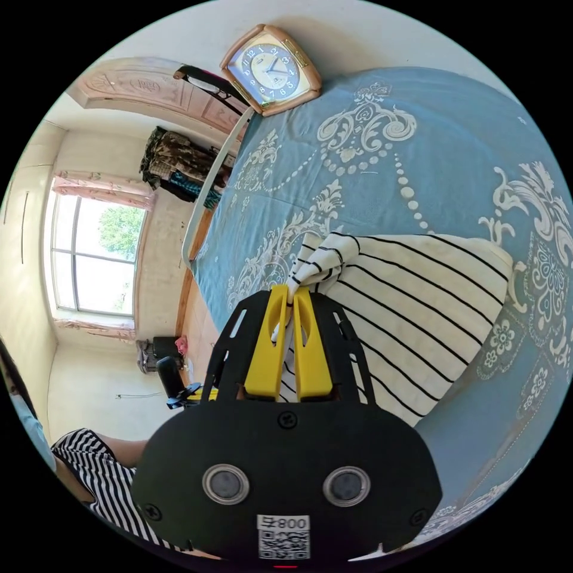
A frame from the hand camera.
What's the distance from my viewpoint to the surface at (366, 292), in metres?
approx. 0.226 m

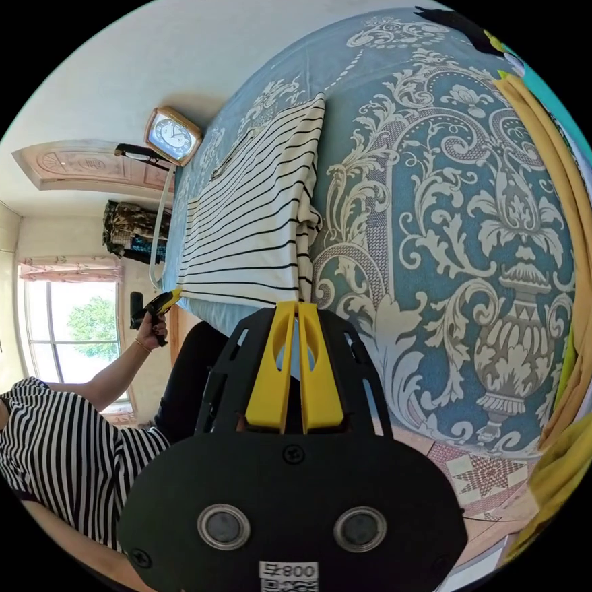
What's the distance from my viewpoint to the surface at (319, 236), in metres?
approx. 0.236 m

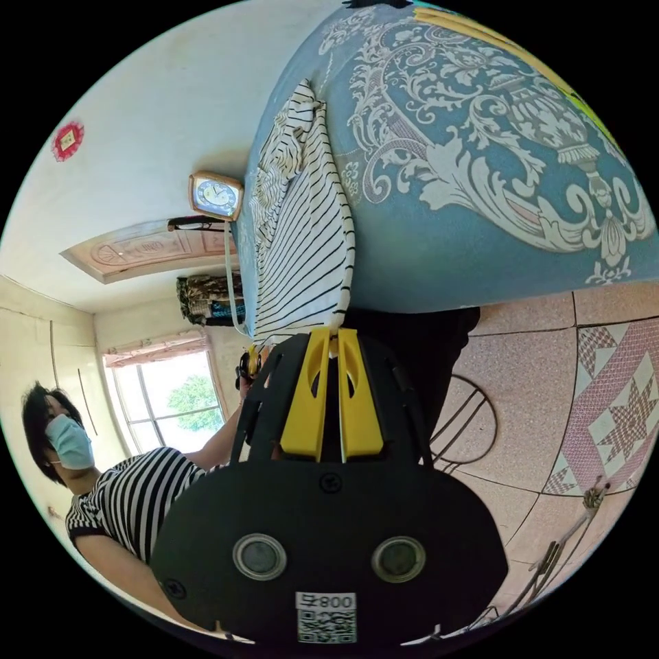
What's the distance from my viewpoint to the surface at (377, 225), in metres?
approx. 0.209 m

